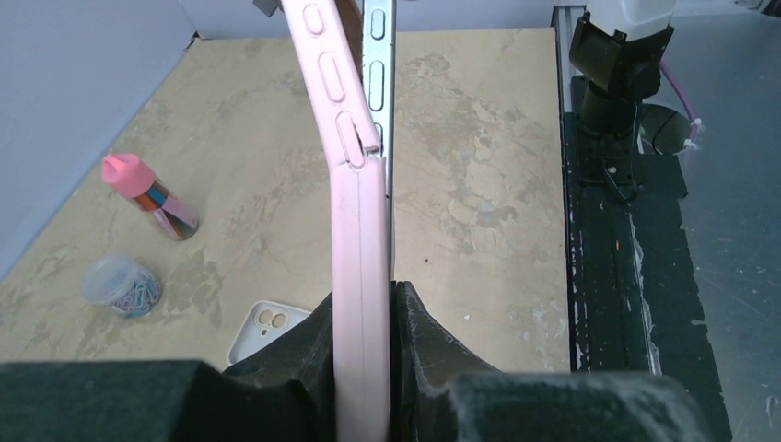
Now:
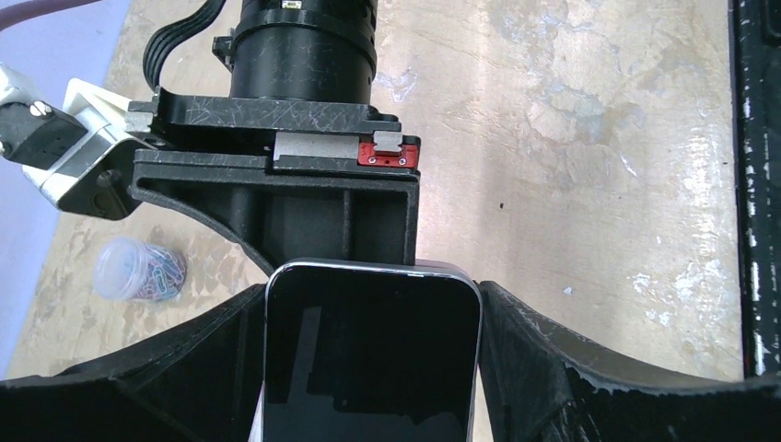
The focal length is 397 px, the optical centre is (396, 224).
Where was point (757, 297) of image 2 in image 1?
[577, 322]
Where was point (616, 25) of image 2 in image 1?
[503, 163]
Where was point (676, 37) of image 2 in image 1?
[535, 174]
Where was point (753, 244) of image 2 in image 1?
[575, 291]
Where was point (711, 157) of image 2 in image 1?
[553, 241]
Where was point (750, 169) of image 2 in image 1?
[573, 249]
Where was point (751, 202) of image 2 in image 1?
[573, 267]
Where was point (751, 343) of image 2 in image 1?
[574, 350]
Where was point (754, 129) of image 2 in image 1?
[575, 227]
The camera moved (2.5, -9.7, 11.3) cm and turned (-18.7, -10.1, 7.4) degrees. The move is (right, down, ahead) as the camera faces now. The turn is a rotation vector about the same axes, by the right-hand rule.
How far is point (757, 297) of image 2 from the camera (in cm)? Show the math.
Match in image 1: (577, 322)
Lens distortion: small
Without the rotation = (577, 322) rotated by (18.7, 10.1, -7.4) degrees = (670, 163)
Shift in y = 163 - 297 = -134 px
Pixels from centre = 163 - 224 = -61 px
Depth = (focal length · move down - pixels from centre · move ahead) / shift = (397 · (-9.7) - (-61) · 11.3) / (-134) = (-3850.9 - (-689.3)) / (-134) = -3161.6 / (-134) = 23.6 cm
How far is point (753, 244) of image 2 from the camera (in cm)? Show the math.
Match in image 1: (575, 291)
Lens distortion: small
Without the rotation = (575, 291) rotated by (18.7, 10.1, -7.4) degrees = (669, 129)
Shift in y = 129 - 244 = -115 px
Pixels from centre = 129 - 224 = -95 px
Depth = (focal length · move down - pixels from centre · move ahead) / shift = (397 · (-9.7) - (-95) · 11.3) / (-115) = (-3850.9 - (-1073.5)) / (-115) = -2777.4 / (-115) = 24.2 cm
